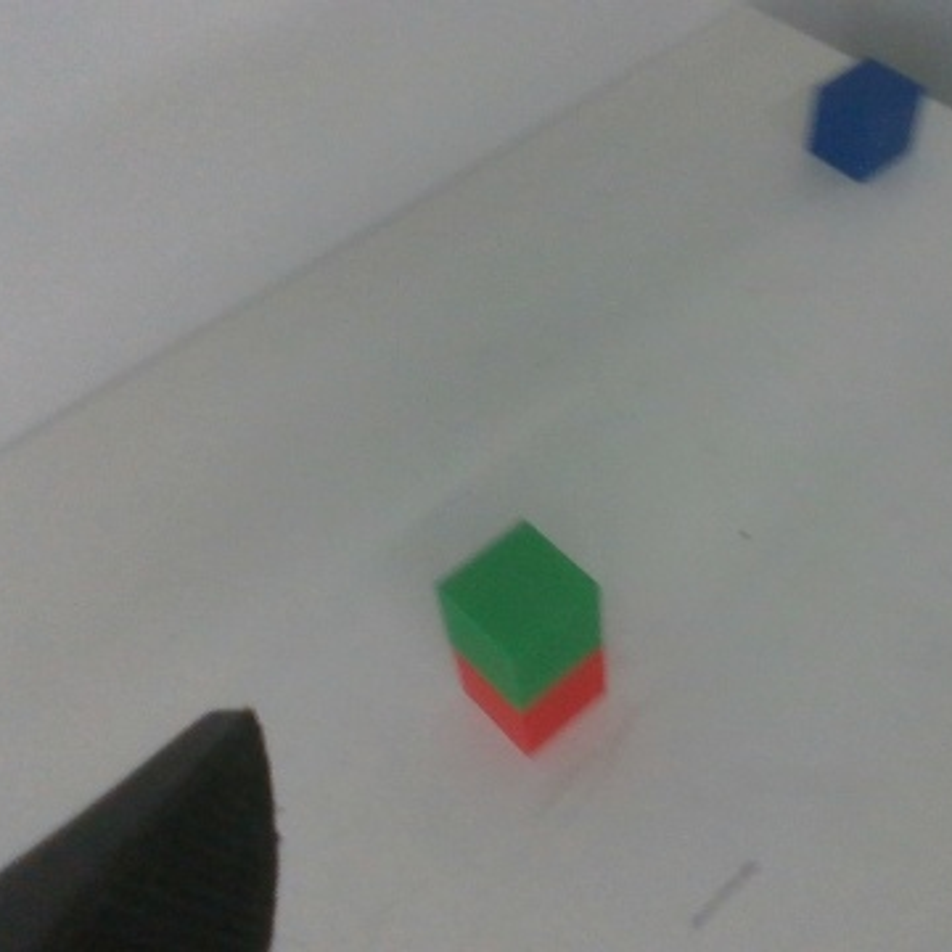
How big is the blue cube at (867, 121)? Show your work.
Real size ~ 6.8 cm
Opposite edges: (815, 96), (908, 142)
Apparent size = sqrt((908 - 815)**2 + (142 - 96)**2) = 104 px
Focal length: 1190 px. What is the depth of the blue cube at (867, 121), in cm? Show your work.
Depth = focal length * real size / apparent size = 1190 * 6.8 / 104 = 77.8 cm
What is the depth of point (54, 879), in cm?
8.4
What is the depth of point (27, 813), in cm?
57.9
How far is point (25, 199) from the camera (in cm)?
62.2
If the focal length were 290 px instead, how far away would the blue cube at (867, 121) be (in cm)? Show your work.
Depth = focal length * real size / apparent size = 290 * 6.8 / 104 = 19.0 cm
